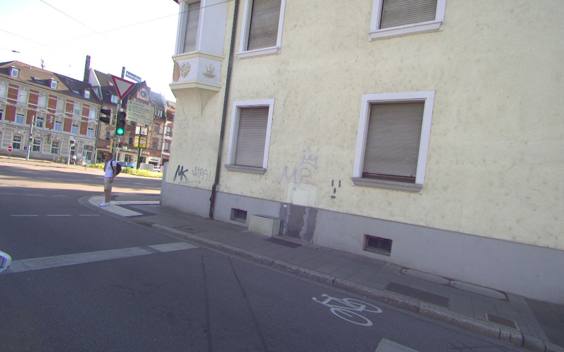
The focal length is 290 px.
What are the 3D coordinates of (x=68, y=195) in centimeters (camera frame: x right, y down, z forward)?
(-821, 41, 1106)

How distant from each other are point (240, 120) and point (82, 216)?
4.99 meters

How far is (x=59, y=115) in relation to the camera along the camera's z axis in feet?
161

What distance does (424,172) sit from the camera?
6.07 m

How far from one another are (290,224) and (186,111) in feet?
18.0

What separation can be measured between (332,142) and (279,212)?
227 centimetres

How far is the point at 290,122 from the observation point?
7801 mm

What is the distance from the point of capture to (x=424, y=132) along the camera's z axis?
20.0ft

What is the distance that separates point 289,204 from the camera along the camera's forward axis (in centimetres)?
766

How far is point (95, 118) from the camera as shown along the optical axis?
177ft

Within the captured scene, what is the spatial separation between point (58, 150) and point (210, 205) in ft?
180

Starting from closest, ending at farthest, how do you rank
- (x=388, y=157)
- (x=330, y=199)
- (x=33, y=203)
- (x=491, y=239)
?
(x=491, y=239) → (x=388, y=157) → (x=330, y=199) → (x=33, y=203)

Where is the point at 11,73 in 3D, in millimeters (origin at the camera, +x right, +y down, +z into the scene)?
(-40991, -16006, 43622)

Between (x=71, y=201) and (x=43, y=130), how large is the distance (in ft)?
164

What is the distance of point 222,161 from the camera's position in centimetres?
903

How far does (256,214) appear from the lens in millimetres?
8142

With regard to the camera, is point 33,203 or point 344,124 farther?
point 33,203

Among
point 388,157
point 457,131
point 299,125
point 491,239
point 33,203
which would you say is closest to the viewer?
point 491,239

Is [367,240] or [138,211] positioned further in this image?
[138,211]

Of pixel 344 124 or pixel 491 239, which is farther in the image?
pixel 344 124

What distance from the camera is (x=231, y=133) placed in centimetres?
886

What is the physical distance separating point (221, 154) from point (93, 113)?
57.0 metres

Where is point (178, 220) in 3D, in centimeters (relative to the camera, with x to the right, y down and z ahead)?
(-296, 100, 821)
